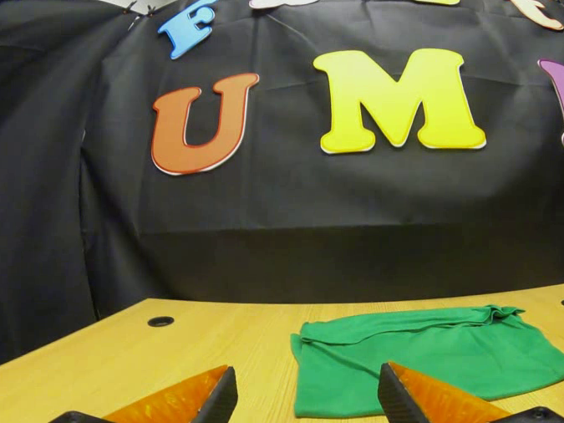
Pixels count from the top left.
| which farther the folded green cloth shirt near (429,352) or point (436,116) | point (436,116) |
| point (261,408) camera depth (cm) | 19.3 |
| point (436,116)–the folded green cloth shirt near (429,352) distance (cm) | 46.9 |
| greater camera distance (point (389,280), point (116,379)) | point (389,280) |
